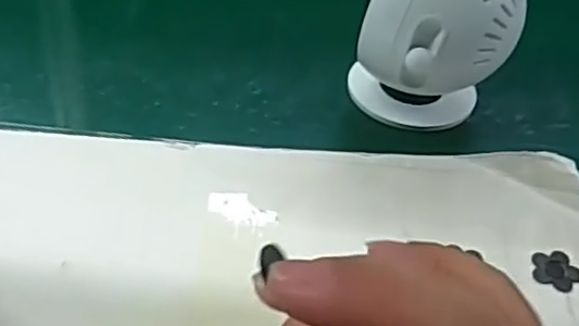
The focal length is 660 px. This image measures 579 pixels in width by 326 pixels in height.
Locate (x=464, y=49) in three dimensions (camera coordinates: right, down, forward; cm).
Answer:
(10.8, -7.2, 43.3)

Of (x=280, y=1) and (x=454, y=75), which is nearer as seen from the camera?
(x=454, y=75)

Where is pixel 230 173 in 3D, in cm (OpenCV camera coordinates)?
(-4.0, 0.6, 44.0)

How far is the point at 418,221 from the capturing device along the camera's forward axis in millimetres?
429

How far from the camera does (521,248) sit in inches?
16.60

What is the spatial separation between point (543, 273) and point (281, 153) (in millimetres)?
172

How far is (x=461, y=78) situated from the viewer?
451mm

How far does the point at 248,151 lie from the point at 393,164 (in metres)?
0.10

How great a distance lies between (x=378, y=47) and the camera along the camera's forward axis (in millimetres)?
444

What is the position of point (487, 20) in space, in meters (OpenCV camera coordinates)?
(0.120, -0.089, 0.427)

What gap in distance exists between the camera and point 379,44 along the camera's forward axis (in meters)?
0.44

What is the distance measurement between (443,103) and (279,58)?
1.398 ft

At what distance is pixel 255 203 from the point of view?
425 millimetres

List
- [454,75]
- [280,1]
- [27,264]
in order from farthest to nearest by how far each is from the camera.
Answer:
[280,1]
[454,75]
[27,264]

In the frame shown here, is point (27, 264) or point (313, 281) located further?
point (27, 264)

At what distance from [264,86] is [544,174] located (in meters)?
0.20

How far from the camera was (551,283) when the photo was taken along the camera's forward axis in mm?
406

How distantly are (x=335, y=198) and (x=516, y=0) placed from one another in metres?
0.17

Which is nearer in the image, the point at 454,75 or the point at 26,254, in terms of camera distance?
the point at 26,254

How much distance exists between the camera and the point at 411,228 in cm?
42.8

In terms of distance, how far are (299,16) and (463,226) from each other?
0.53 metres

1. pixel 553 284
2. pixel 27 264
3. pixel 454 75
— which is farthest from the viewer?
pixel 454 75

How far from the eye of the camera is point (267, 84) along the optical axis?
0.52 meters
